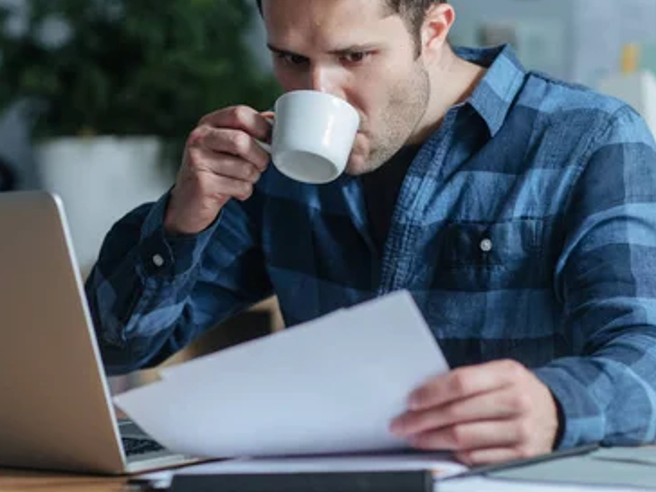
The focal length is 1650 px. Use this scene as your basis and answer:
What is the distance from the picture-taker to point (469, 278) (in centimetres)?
153

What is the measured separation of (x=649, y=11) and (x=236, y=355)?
2.04 m

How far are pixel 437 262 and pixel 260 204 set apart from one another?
0.24m

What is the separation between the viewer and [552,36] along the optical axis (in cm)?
305

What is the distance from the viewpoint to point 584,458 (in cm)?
110

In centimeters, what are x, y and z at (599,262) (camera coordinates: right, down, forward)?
(23, 1, 140)

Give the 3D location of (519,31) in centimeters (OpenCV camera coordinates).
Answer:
(36, -40, 309)

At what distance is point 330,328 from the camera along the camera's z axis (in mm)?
1015

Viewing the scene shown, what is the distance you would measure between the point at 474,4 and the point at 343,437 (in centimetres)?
214

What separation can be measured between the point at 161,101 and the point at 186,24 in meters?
0.16

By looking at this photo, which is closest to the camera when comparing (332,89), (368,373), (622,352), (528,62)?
(368,373)

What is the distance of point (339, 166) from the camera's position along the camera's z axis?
1.41m

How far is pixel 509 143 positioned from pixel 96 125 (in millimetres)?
1728

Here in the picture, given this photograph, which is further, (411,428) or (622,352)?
(622,352)

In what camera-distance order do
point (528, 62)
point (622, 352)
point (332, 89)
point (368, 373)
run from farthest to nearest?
point (528, 62)
point (332, 89)
point (622, 352)
point (368, 373)

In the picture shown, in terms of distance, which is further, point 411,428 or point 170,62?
point 170,62

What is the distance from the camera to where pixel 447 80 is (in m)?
1.65

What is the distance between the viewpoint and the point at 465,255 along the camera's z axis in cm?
154

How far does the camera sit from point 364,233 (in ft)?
5.30

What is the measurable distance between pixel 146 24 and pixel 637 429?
82.9 inches

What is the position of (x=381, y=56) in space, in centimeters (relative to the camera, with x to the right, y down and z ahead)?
(5, -17, 150)

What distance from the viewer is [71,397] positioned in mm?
1194

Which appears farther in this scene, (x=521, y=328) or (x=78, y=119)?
(x=78, y=119)
